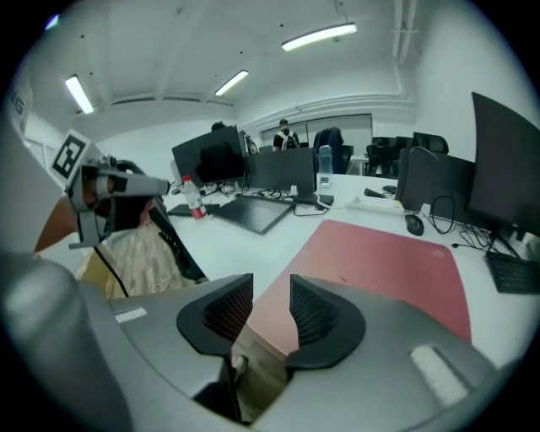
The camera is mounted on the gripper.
<question>Does the mat at 380,261 appear deeper in the image than the point at 259,172? True or false?</question>
<answer>False</answer>
<question>Is the distance from the camera to the point at 222,146 smaller than the distance from the camera to the point at 254,110? True or false?</question>
<answer>True</answer>
<question>how about the point at 376,156, is it farther than 4 metres from the camera
True or false?</question>
<answer>False</answer>
